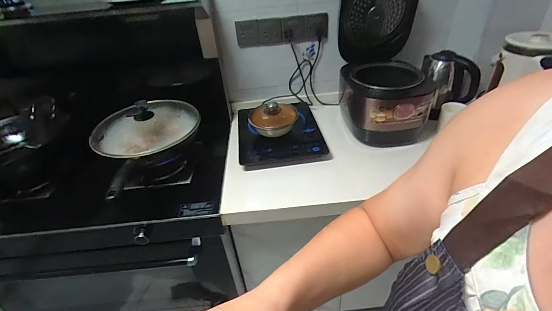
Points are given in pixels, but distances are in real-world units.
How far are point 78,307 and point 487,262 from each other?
1.38 metres

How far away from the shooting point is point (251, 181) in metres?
0.94

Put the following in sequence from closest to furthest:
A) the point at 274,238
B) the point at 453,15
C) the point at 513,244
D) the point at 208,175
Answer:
the point at 513,244 → the point at 274,238 → the point at 208,175 → the point at 453,15

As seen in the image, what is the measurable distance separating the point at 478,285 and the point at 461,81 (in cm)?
106.5

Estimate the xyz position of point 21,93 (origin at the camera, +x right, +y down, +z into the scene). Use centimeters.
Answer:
(-109.0, -26.7, 122.6)

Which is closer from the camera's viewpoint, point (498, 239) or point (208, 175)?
point (498, 239)

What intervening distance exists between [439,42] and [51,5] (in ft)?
4.93

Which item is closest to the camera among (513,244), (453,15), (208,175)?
(513,244)

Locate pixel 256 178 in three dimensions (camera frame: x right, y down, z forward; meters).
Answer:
(-0.065, 0.074, 0.940)

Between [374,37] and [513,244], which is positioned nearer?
[513,244]

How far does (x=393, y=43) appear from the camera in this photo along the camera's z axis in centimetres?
107.0

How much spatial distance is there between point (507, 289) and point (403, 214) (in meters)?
0.14

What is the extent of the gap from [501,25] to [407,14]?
29.6cm

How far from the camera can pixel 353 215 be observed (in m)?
0.39

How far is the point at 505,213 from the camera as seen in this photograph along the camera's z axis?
0.641 ft

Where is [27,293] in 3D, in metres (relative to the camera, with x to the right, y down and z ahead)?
(-0.907, 0.502, 1.042)

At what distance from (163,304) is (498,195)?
4.042 ft

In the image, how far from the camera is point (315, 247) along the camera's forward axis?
0.34 metres

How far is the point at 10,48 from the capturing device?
1043 millimetres

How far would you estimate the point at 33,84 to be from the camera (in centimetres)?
121.8

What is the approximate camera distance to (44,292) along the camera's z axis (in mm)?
1073

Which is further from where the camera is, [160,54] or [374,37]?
[160,54]

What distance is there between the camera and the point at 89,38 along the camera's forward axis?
1071mm
